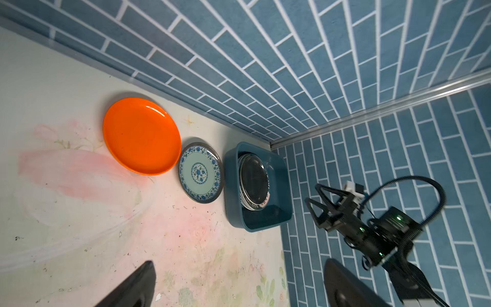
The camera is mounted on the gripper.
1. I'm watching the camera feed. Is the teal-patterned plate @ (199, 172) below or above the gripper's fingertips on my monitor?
Above
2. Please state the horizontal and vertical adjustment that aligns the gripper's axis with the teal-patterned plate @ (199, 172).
Left: 99 millimeters / down: 127 millimeters
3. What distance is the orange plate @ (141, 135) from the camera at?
About 352 millimeters
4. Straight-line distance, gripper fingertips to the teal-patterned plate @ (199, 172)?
About 377 millimeters
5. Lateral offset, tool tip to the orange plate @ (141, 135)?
Left: 197 millimeters
